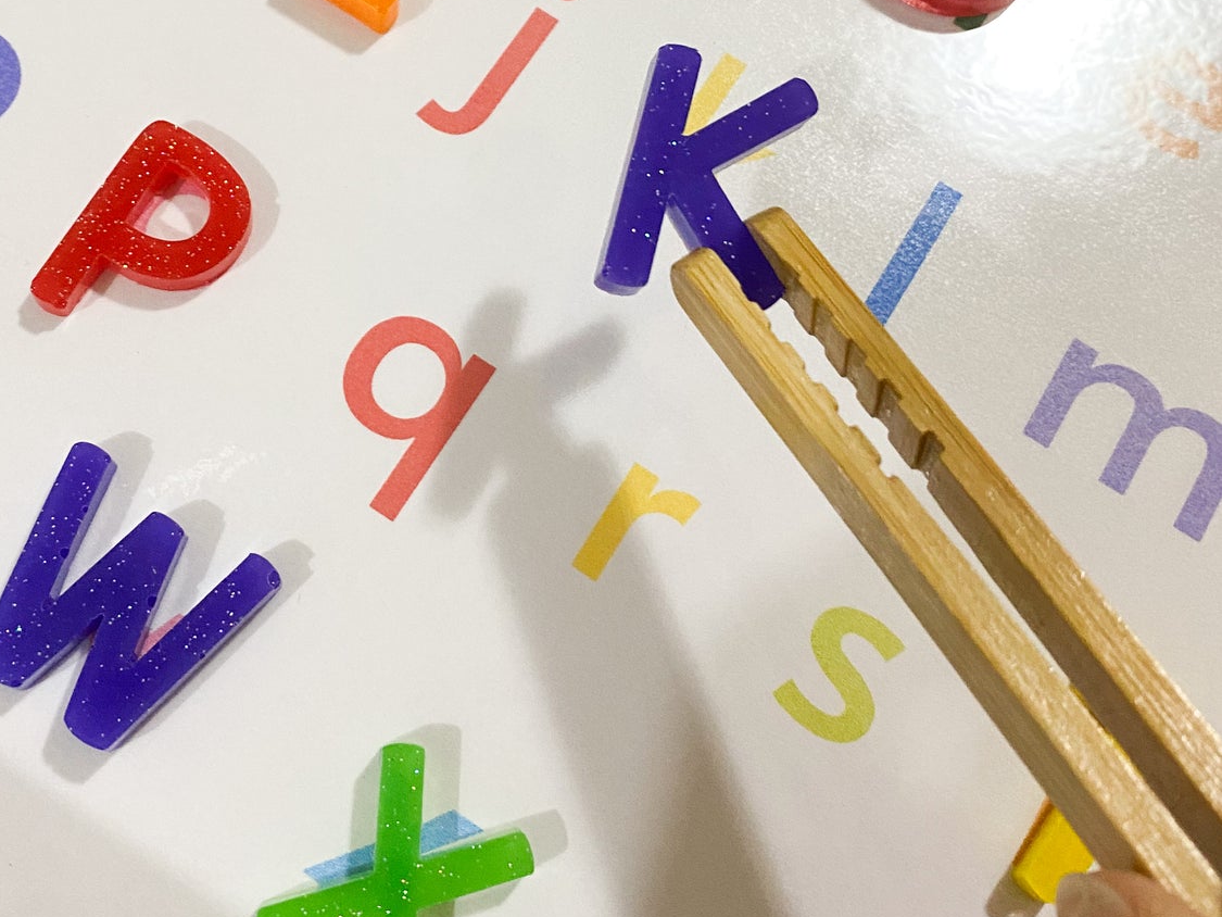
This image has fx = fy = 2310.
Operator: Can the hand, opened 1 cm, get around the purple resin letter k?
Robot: nope
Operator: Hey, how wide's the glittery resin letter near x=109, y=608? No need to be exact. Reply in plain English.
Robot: Something like 3 cm.
